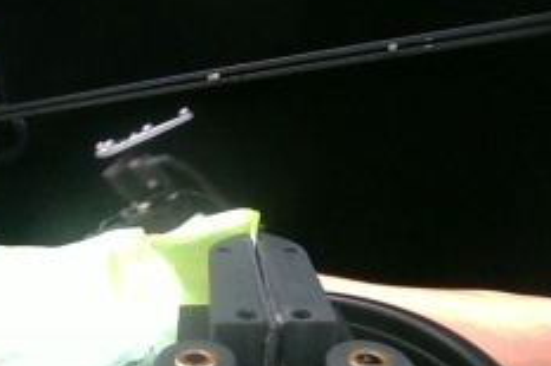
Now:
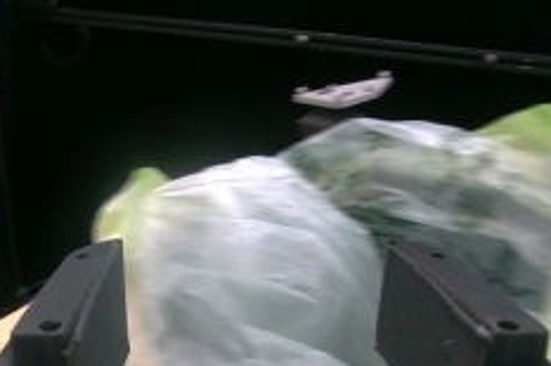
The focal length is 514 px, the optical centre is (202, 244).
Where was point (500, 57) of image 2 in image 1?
[401, 44]
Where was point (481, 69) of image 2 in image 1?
[389, 59]
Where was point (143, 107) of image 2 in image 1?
[92, 177]
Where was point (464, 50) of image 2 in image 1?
[369, 45]
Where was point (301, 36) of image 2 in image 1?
[213, 75]
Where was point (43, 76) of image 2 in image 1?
out of view
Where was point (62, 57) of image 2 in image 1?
[6, 151]
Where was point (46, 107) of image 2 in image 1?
[4, 201]
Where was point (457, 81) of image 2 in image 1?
[372, 75]
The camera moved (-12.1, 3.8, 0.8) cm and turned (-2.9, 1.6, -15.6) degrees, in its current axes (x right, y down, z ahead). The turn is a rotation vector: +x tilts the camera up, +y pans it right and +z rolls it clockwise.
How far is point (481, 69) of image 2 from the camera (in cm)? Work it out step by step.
Same point in image 1: (389, 59)
Lens distortion: small
Corrected for the turn = (389, 59) rotated by (2.9, -1.6, 15.6) degrees = (423, 88)
Shift in x = 423 - 481 = -58 px
Pixels from centre = 423 - 202 = 221 px
Depth = (focal length × move right - pixels from centre × move ahead) / shift = (514 × (-12.1) - 221 × 0.8) / (-58) = (-6219.4 - 176.8) / (-58) = -6396.2 / (-58) = 110.3 cm
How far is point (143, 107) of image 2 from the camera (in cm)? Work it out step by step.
Same point in image 1: (92, 177)
Lens distortion: small
Corrected for the turn = (92, 177) rotated by (2.9, -1.6, 15.6) degrees = (102, 121)
Shift in x = 102 - 143 = -41 px
Pixels from centre = 102 - 202 = -100 px
Depth = (focal length × move right - pixels from centre × move ahead) / shift = (514 × (-12.1) - (-100) × 0.8) / (-41) = (-6219.4 - (-80)) / (-41) = -6139.4 / (-41) = 149.7 cm
